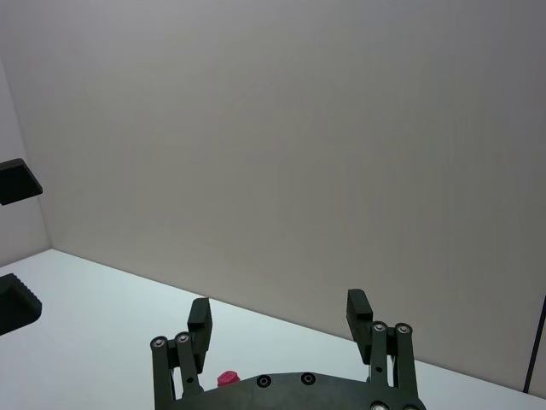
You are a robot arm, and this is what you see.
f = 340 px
How far does the camera sit from the spot at <100, 216>? Reply in plain English. It's roughly 0.720 m from the lens.
How far does the camera sit from the spot at <32, 343>? Reply in plain English. It's roughly 0.515 m from the lens.
How far does the camera sit from the spot at <504, 76>? Reply in plain English. It's roughly 0.314 m from the lens.
How far does the camera sit from the spot at <299, 71>? Reply in plain English. It's roughly 0.410 m from the lens.
